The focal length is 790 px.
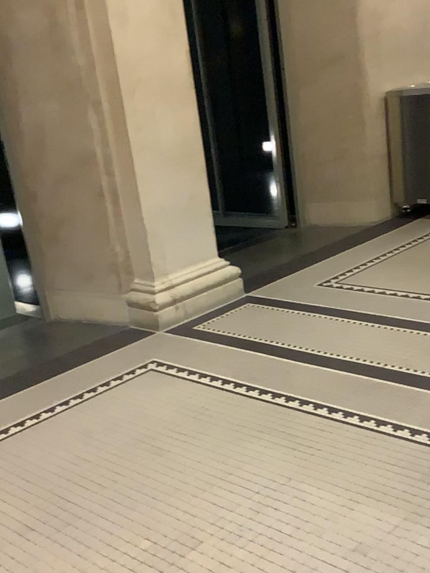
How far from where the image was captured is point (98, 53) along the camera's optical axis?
14.2ft

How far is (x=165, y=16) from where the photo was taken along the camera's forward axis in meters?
4.43

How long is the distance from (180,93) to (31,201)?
1.09 metres

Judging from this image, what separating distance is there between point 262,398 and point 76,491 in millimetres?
941

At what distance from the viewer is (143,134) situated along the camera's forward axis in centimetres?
448

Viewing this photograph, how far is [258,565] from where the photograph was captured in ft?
7.61

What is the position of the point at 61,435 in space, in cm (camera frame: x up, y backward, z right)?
(-64, -341, -65)

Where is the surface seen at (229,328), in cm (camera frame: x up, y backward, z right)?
(-23, -440, 8)

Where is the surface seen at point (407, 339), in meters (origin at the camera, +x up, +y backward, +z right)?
(-0.26, -3.88, 0.96)

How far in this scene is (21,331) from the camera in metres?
4.88

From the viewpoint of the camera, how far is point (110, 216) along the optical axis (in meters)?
4.64

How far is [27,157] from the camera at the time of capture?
471 centimetres

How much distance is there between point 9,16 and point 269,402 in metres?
2.63

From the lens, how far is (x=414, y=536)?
2.34 metres

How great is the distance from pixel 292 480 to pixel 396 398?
0.73 m

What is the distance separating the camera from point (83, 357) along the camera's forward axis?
4285 millimetres
